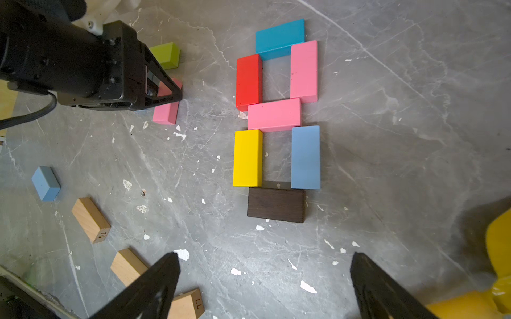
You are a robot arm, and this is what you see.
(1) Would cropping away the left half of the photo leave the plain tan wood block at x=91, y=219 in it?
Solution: no
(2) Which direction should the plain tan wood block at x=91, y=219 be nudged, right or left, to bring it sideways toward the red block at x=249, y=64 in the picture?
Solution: right
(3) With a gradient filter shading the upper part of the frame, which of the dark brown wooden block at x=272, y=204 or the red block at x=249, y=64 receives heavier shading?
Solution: the red block
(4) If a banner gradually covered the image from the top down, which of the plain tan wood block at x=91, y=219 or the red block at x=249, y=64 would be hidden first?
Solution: the red block
